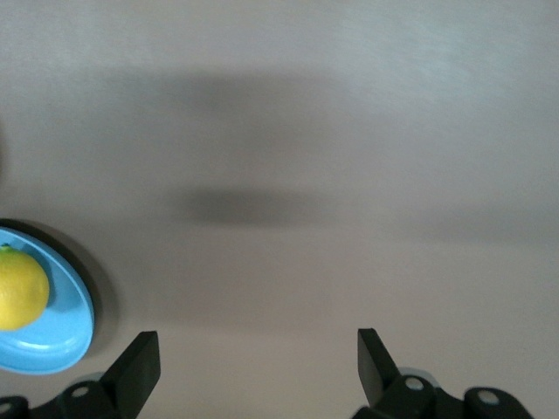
the lemon lateral position vs fingertips:
Left: 24.7 centimeters.
remaining stroke from fingertips to the lemon:
17.3 centimeters.
